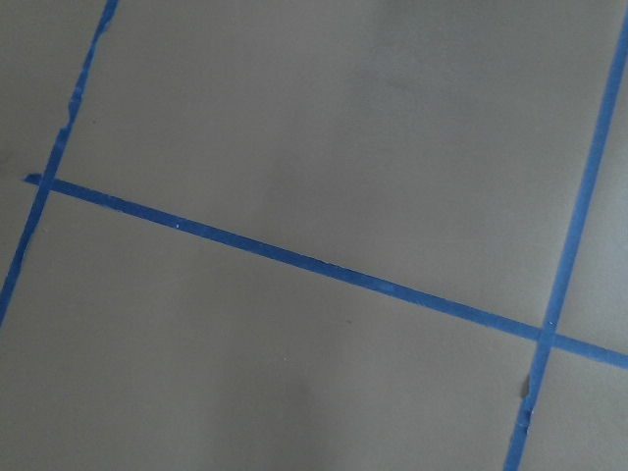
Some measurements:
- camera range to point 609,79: 13.6 inches
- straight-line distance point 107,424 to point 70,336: 2.9 inches
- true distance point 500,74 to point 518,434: 10.6 inches
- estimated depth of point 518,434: 12.9 inches
